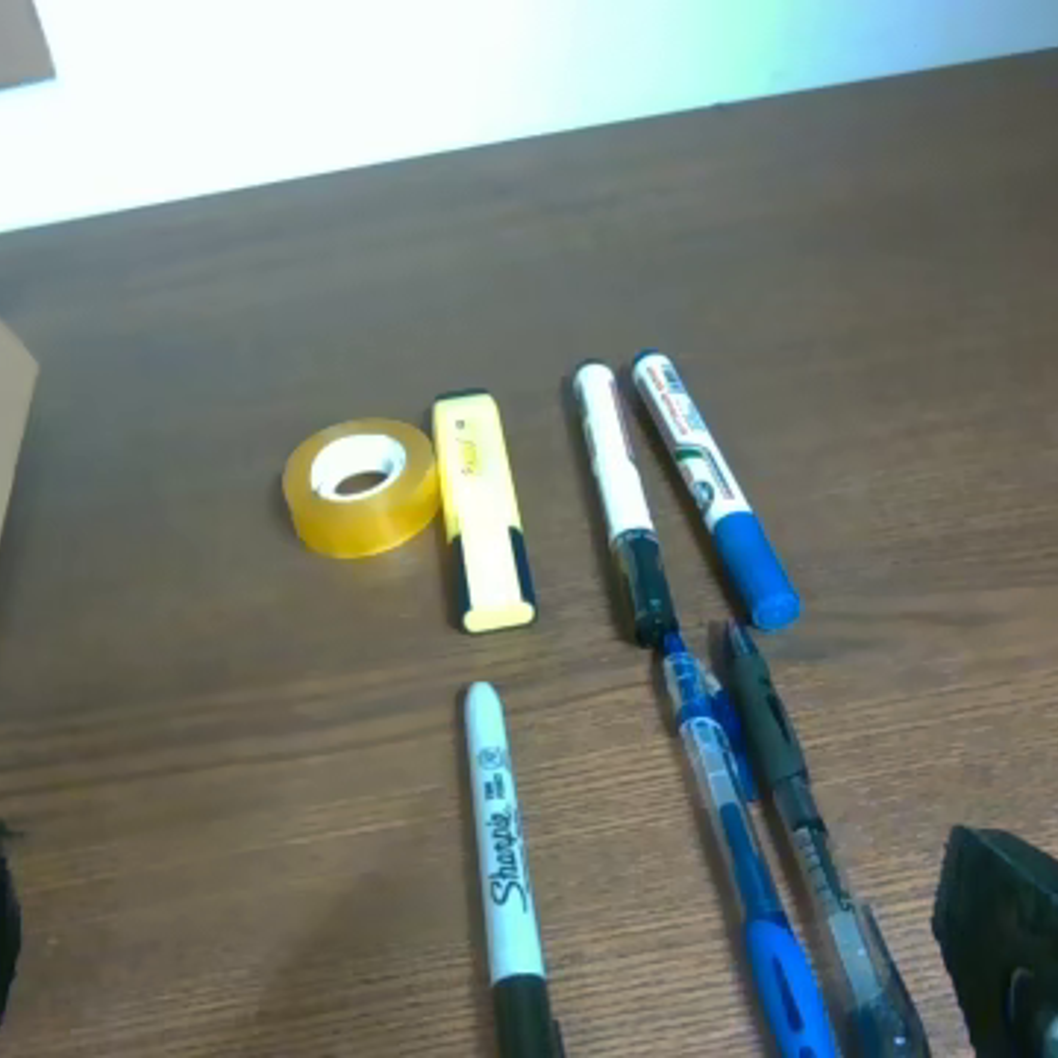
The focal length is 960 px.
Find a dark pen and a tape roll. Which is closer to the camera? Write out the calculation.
Dark pen: at (862, 944), depth ~ 21.6 cm
Tape roll: at (354, 524), depth ~ 32.7 cm
Compare the depths: 21.6 < 32.7
Closer: dark pen
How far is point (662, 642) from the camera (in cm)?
28.4
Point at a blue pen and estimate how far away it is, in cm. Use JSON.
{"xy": [745, 548], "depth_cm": 29.6}
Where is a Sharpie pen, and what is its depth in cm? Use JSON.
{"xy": [606, 439], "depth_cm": 34.3}
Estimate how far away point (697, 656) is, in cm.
28.5
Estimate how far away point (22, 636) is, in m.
0.32
